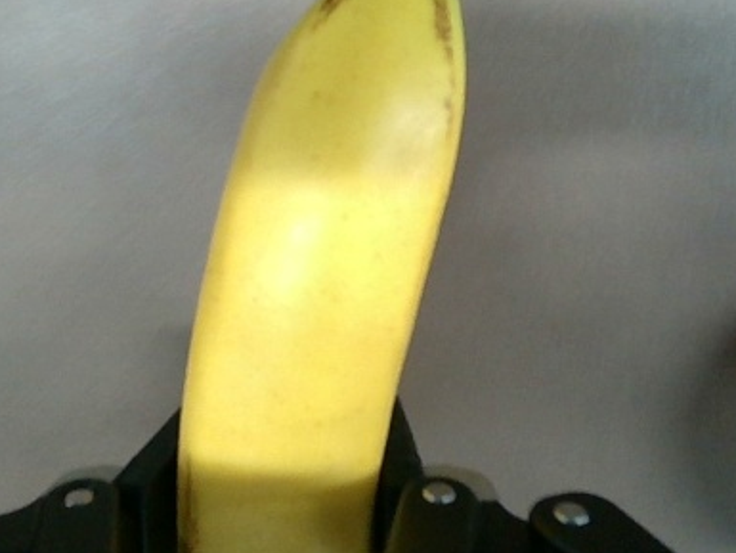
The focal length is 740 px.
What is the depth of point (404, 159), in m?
0.116
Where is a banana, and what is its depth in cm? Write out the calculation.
Location: (335, 196)
Opposite edges: (208, 264), (415, 308)
Span in the image = √((415 - 208)² + (308 - 264)²) = 212 px
Physical span ≈ 3.5 cm
Depth = focal length × physical span / span in the image = 740 × 3.5 / 212 = 12.2 cm
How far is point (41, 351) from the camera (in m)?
0.201
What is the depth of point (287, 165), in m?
0.117
